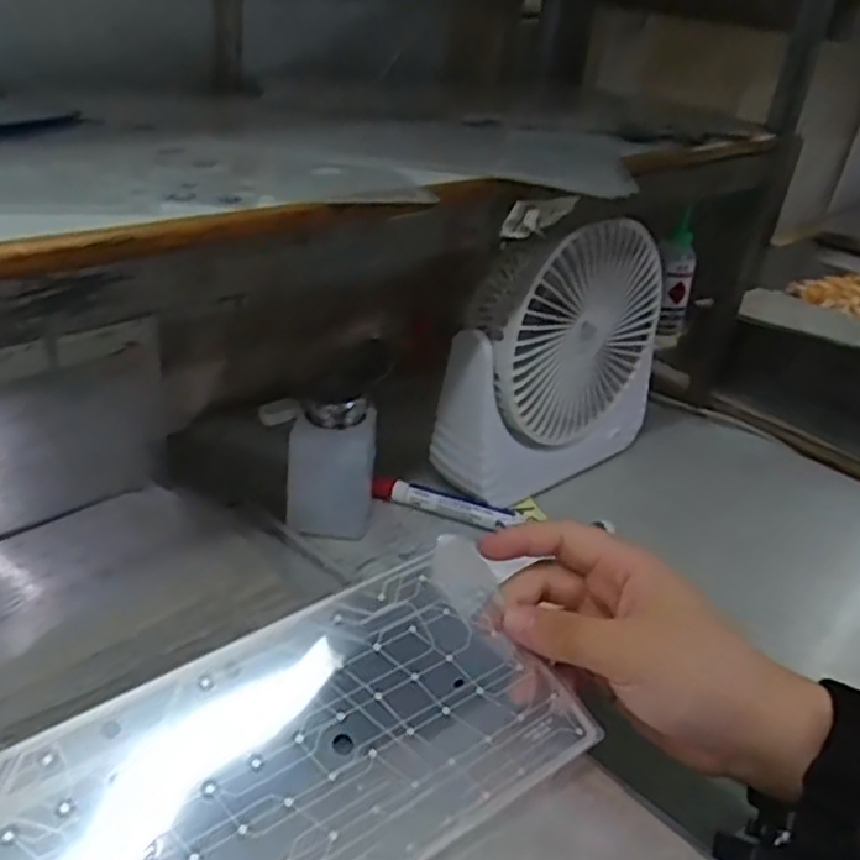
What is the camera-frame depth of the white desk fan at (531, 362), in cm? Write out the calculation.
Edge pixels: (577, 227), (523, 498)
Actual span across the view ~ 20.0 cm
Apparent span = sqrt((577 - 523)**2 + (498 - 227)**2) = 276 px
Focal length ~ 790 px
Distance = focal length * actual span / apparent span = 790 * 20.0 / 276 = 57.2 cm
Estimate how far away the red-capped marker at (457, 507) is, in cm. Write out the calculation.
Edge pixels: (371, 485), (516, 525)
Actual span across the view ~ 10.5 cm
Apparent span = sqrt((516 - 371)**2 + (525 - 485)**2) = 150 px
Distance = focal length * actual span / apparent span = 790 * 10.5 / 150 = 55.3 cm
